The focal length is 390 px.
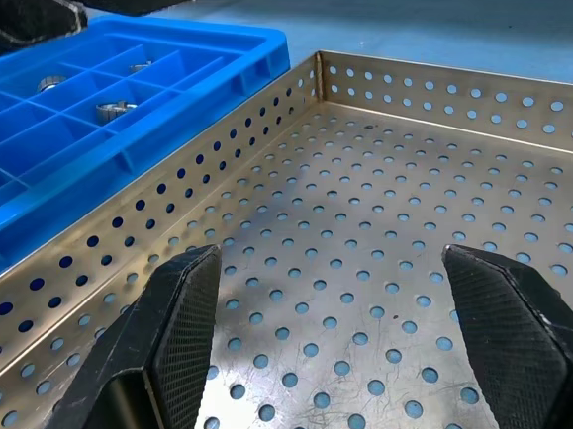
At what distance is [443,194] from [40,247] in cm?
20.1

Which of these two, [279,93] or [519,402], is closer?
[519,402]

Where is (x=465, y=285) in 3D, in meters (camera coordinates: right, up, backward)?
(0.042, -0.017, -0.091)

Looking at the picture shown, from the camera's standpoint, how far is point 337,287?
0.591ft

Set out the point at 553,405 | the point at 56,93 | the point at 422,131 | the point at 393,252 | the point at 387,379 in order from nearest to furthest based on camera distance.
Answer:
1. the point at 553,405
2. the point at 387,379
3. the point at 393,252
4. the point at 422,131
5. the point at 56,93

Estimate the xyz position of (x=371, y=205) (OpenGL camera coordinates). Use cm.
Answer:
(4.7, 0.5, -21.5)

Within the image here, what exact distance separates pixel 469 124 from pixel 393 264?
126mm

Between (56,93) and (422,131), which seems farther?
(56,93)

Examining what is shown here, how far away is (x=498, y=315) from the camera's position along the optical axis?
75 millimetres

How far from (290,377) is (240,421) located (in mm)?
25

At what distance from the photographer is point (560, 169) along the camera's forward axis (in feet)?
0.711

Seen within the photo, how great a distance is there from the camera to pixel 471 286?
88 mm

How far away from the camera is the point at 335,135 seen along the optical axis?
27.1cm

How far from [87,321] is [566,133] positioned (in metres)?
0.279

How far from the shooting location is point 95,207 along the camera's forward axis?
0.193 meters

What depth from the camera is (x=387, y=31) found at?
38.1 centimetres

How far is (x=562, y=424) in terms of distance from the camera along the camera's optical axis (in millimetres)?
59

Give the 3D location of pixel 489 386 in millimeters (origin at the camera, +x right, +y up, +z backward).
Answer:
(41, -35, -78)

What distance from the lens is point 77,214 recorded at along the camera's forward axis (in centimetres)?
18.7

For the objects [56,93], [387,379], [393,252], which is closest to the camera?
[387,379]

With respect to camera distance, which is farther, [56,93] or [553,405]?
[56,93]

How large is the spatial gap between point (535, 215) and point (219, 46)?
0.252 m

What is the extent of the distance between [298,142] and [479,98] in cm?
12.0
